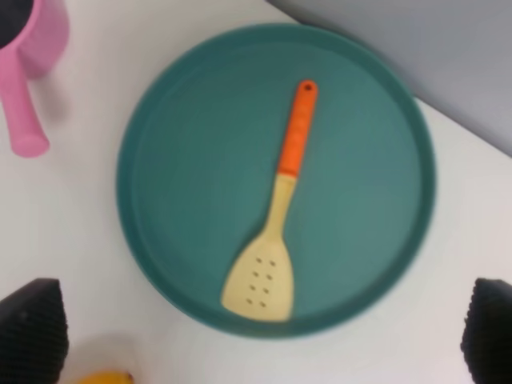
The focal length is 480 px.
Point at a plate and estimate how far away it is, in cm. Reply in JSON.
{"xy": [177, 160], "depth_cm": 35.6}
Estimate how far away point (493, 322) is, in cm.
10.9
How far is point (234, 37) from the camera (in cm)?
35.8
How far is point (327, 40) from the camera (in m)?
0.351
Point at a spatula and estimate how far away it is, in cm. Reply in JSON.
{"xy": [276, 217], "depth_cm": 34.1}
